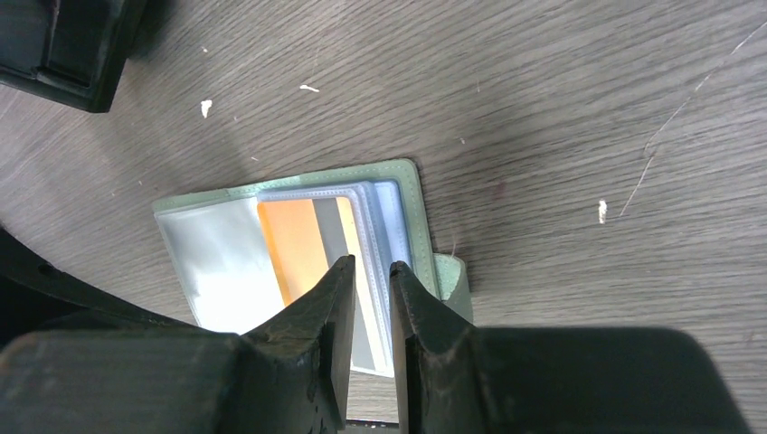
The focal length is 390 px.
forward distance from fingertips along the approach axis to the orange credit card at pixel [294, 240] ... 28 mm
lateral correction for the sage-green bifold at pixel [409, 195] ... right
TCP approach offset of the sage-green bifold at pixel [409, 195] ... 29 mm
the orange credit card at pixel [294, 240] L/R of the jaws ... left
